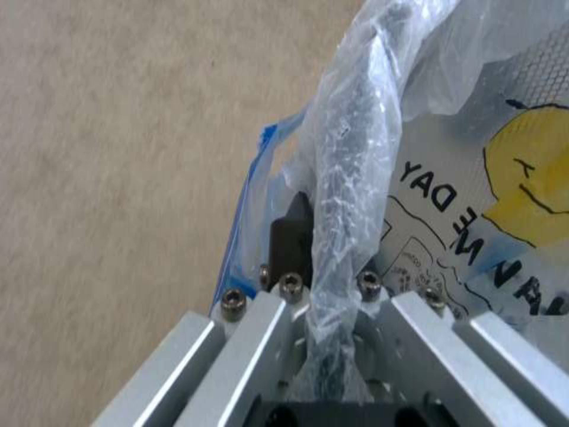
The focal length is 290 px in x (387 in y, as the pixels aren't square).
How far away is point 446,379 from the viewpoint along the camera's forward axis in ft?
0.221

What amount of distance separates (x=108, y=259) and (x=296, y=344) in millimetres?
416

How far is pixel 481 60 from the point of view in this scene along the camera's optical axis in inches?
5.73

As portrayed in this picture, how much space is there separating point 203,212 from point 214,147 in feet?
0.305

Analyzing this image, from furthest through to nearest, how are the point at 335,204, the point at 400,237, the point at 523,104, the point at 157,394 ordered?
the point at 400,237, the point at 523,104, the point at 335,204, the point at 157,394

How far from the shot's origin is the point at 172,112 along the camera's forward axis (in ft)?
1.681

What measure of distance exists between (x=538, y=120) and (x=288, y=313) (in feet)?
0.590

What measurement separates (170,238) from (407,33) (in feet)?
1.350

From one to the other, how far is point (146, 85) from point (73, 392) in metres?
0.380

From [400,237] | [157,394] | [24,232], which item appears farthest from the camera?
[24,232]

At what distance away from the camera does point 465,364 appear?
0.222 ft

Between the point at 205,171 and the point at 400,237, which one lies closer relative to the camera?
the point at 400,237

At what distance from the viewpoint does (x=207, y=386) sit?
0.066 meters

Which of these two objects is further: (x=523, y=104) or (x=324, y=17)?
(x=324, y=17)

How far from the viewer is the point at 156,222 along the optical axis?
1.472 feet

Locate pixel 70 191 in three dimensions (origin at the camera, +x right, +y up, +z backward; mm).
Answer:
(-333, 29, -444)

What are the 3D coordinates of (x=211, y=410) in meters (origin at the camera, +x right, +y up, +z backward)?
(-0.016, -0.031, -0.061)

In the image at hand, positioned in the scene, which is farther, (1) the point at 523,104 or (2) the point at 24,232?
(2) the point at 24,232

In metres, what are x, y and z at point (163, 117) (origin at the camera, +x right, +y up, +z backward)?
(-0.214, 0.131, -0.507)

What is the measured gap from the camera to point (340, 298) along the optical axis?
0.313ft

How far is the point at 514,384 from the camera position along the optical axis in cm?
6.8

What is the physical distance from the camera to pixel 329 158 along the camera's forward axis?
10.1 centimetres

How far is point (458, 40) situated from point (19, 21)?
716mm
